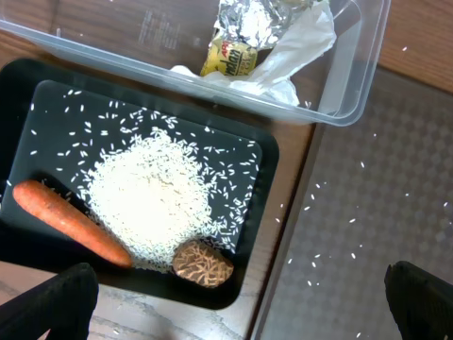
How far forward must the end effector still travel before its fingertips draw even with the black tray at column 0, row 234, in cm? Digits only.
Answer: 18.2
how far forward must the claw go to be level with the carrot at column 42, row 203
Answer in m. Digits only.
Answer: 0.181
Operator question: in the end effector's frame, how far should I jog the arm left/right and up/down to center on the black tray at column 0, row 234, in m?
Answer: left 0.252, down 0.127
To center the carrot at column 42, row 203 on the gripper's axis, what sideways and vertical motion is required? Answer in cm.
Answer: left 19.5, down 8.8
